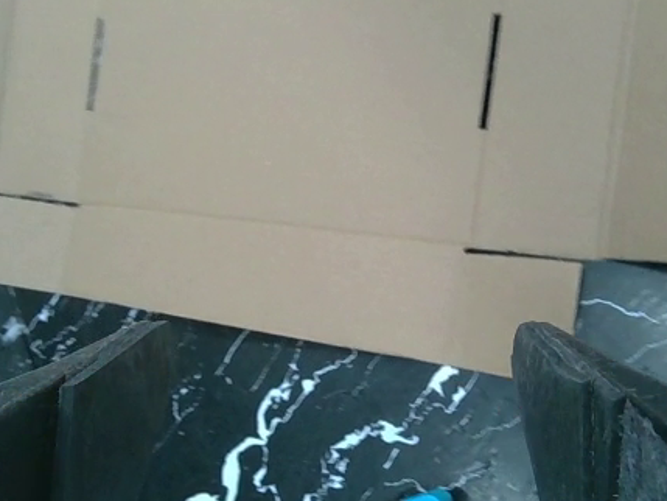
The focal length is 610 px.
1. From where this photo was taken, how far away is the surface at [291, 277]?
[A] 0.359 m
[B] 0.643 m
A
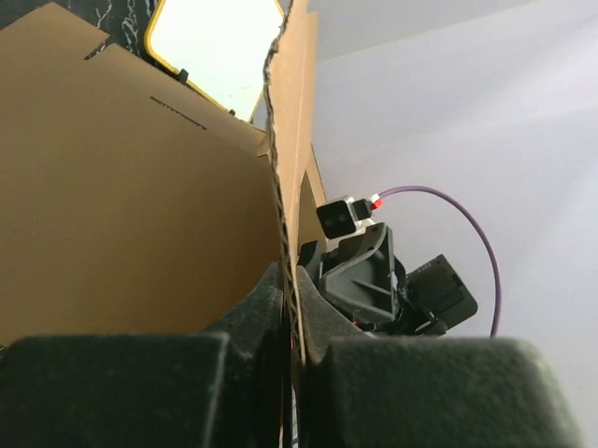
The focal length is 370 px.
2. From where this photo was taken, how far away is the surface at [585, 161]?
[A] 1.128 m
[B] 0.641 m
B
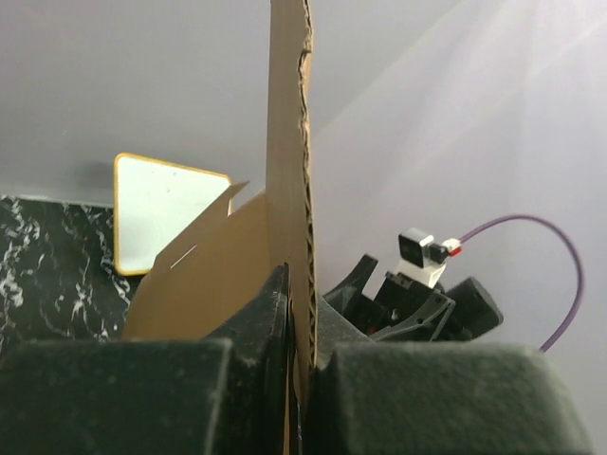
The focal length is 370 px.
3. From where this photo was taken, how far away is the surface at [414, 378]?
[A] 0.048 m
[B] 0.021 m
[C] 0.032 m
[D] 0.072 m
C
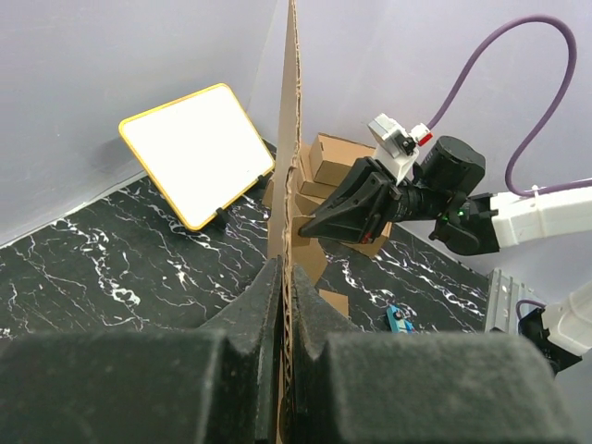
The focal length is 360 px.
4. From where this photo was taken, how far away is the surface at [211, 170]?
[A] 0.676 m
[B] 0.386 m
A
